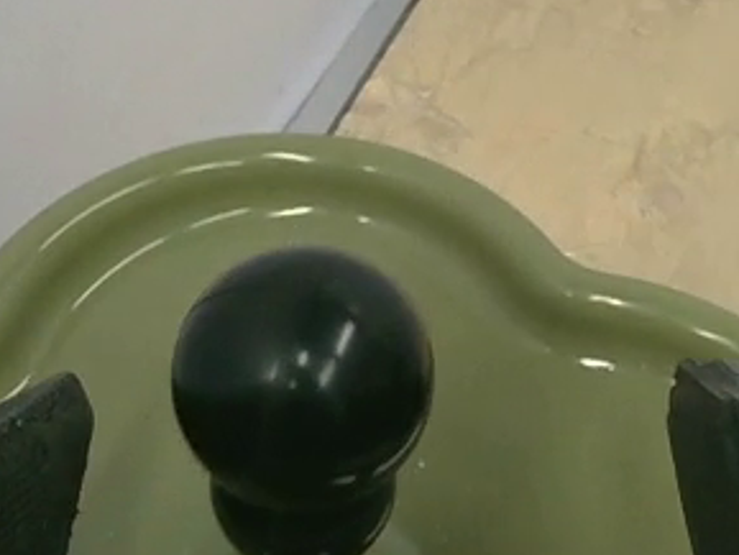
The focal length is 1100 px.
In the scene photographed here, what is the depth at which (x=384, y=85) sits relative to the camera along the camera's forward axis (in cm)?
62.8

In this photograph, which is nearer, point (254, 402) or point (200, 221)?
point (254, 402)

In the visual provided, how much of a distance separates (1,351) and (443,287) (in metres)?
0.08

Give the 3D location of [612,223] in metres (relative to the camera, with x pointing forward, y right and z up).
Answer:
(0.555, 0.125, 0.028)

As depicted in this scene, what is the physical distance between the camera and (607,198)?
1.857 feet

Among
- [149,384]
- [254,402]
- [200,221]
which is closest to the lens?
[254,402]

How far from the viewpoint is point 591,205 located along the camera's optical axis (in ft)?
1.85

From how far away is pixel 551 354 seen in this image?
0.689 feet

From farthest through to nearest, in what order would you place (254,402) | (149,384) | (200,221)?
(200,221) → (149,384) → (254,402)

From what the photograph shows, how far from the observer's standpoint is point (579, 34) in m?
0.66

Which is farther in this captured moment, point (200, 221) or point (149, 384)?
point (200, 221)

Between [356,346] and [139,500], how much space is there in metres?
0.08

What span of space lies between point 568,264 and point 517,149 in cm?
38.4

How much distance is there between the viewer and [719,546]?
126 millimetres

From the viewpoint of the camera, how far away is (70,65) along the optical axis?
1.404 feet

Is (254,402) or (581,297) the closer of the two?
(254,402)

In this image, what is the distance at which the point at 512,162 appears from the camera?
584 millimetres

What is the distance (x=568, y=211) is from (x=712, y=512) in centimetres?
44.1

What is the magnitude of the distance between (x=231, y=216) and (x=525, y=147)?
0.38m

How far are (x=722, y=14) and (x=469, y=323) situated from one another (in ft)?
1.73

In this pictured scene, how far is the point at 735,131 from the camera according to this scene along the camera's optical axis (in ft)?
1.96

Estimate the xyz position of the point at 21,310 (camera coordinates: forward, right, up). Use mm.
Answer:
(205, -63, -6)

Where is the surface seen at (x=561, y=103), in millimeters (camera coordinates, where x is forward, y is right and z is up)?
(615, 110, 99)
